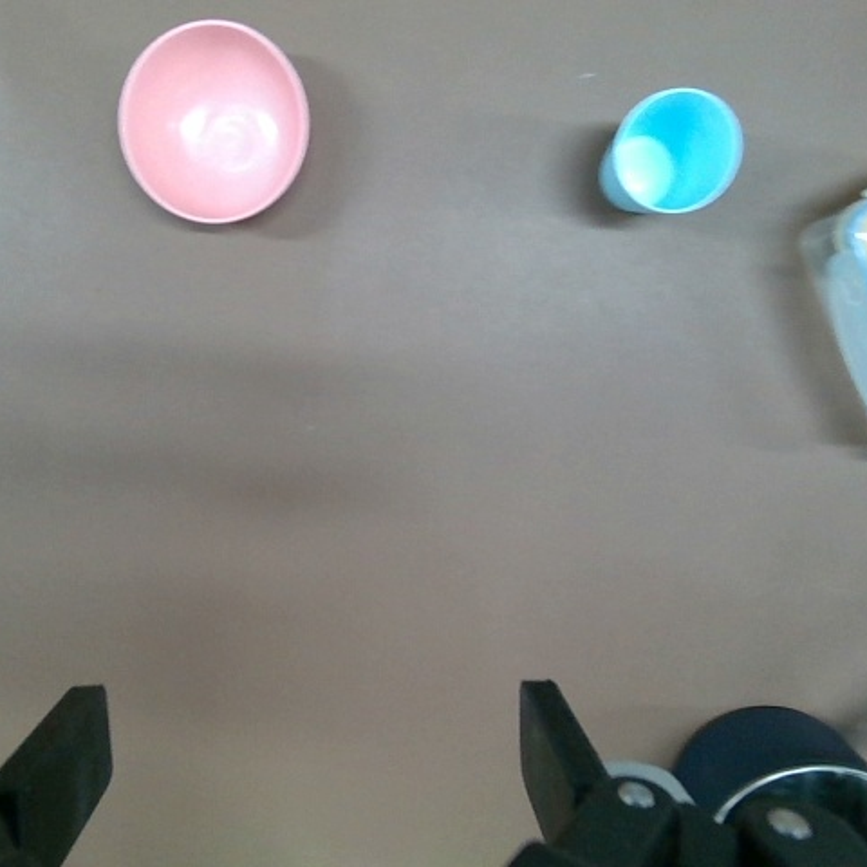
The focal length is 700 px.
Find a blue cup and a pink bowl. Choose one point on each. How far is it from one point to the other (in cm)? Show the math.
Blue cup: at (678, 145), depth ≈ 50.7 cm
Pink bowl: at (212, 103), depth ≈ 53.0 cm
Difference in the image plane ≈ 34.8 cm
Depth difference = 53.0 - 50.7 = 2.3 cm
Total distance = √(difference in the image plane² + depth difference²) = √(34.8² + 2.3²) = 34.9 cm
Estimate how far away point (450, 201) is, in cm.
54.1
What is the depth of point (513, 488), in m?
0.582
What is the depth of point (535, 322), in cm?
55.4
